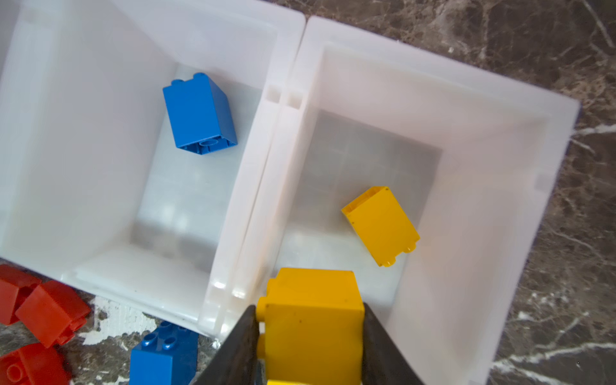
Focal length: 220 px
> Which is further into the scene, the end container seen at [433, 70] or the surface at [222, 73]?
the surface at [222, 73]
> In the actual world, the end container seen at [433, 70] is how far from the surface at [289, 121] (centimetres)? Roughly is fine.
6 cm
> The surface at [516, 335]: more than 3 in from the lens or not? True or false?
true
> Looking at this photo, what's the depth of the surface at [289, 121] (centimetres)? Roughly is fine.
9 cm
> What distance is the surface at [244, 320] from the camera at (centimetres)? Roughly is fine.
8 cm
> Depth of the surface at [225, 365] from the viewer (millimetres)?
63 mm
